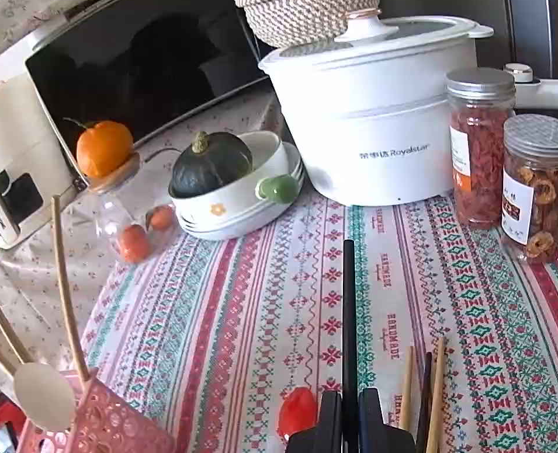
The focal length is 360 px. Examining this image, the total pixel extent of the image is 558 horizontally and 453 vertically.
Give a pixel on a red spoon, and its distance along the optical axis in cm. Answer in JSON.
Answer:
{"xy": [298, 412], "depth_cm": 22.0}

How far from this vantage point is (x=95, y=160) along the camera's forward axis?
41.9 centimetres

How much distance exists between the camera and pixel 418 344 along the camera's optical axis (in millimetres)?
236

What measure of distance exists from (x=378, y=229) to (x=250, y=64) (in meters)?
0.377

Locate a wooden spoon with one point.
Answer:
(43, 397)

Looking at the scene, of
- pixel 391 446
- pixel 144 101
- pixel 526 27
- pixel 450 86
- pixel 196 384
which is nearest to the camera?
pixel 391 446

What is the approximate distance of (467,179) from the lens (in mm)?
281

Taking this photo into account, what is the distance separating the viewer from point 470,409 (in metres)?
0.180

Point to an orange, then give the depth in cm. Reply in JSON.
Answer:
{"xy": [104, 149], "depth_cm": 41.9}

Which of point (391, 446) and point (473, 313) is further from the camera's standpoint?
point (473, 313)

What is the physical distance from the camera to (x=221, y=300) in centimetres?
35.3

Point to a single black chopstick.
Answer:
[348, 307]

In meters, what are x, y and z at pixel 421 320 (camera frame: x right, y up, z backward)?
(0.108, -0.070, -0.251)

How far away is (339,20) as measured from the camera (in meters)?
0.350

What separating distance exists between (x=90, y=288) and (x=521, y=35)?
0.838 m

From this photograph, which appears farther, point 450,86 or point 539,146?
point 450,86

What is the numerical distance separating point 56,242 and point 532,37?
0.545 meters

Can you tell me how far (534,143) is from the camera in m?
0.194

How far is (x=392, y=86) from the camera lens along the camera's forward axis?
27.7 cm

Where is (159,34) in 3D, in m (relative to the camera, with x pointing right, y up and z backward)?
(-0.196, 0.305, -0.483)

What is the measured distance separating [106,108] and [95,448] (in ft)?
1.587

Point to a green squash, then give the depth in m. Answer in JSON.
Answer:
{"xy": [211, 166], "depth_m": 0.397}

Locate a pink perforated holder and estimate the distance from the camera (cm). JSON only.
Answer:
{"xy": [99, 435], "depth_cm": 18.1}
